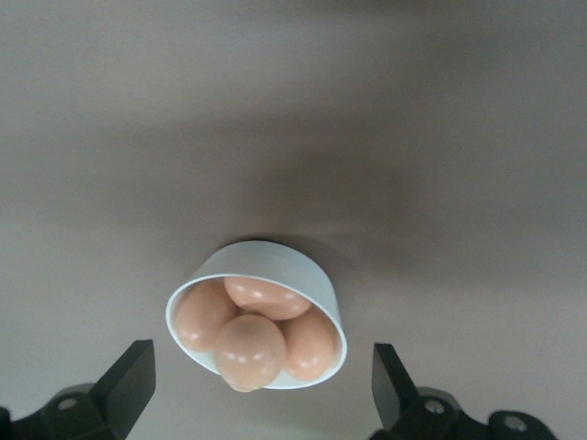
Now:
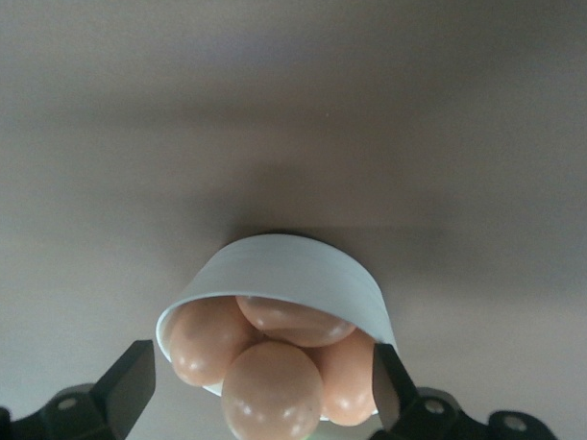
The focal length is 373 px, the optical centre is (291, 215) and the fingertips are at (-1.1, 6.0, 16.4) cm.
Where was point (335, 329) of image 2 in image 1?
[295, 306]
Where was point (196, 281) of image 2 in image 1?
[198, 272]
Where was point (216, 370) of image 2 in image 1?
[210, 338]
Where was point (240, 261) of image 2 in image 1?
[230, 257]
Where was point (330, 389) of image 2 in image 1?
[292, 352]
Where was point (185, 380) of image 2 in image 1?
[187, 350]
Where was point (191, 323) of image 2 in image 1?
[193, 304]
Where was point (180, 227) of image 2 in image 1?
[186, 234]
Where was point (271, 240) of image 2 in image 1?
[254, 244]
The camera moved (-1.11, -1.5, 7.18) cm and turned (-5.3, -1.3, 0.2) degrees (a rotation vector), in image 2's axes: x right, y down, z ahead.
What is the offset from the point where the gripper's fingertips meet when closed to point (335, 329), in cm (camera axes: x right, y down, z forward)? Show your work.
Match in image 1: (295, 306)
Lens distortion: small
Without the rotation = (295, 306) rotated by (5.3, 1.3, -0.2) degrees = (304, 270)
Parallax in y = 270 - 329 = -59 px
Pixels from centre = 270 - 215 = 55 px
Depth = (focal length * move down - pixels from centre * move ahead) / parallax = (373 * (-1.5) - 55 * 7.18) / (-59) = (-559.5 - 394.9) / (-59) = -954.4 / (-59) = 16.2 cm
Right of the camera = (x - centre x) * depth / focal length = (335 - 291) * 16.2 / 373 = 1.9 cm
Down from the camera = (y - centre y) * depth / focal length = (329 - 215) * 16.2 / 373 = 5.0 cm
From the fingertips = (right, down, depth) - fingertips = (1.9, 5.0, 16.2) - (-1.1, 6.0, 16.4) = (3.0, -1.0, -0.2) cm
Would closing now pinch that exact spot? maybe
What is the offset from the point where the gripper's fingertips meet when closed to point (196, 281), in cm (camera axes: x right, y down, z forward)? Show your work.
Match in image 1: (198, 272)
Lens distortion: small
Without the rotation = (198, 272) rotated by (5.3, 1.3, -0.2) degrees = (208, 237)
Parallax in y = 237 - 281 = -44 px
Pixels from centre = 237 - 215 = 22 px
Depth = (focal length * move down - pixels from centre * move ahead) / parallax = (373 * (-1.5) - 22 * 7.18) / (-44) = (-559.5 - 157.96) / (-44) = -717.46 / (-44) = 16.3 cm
Right of the camera = (x - centre x) * depth / focal length = (196 - 291) * 16.3 / 373 = -4.2 cm
Down from the camera = (y - centre y) * depth / focal length = (281 - 215) * 16.3 / 373 = 2.9 cm
From the fingertips = (right, down, depth) - fingertips = (-4.2, 2.9, 16.3) - (-1.1, 6.0, 16.4) = (-3.1, -3.1, -0.1) cm
Would closing now pinch that exact spot? no
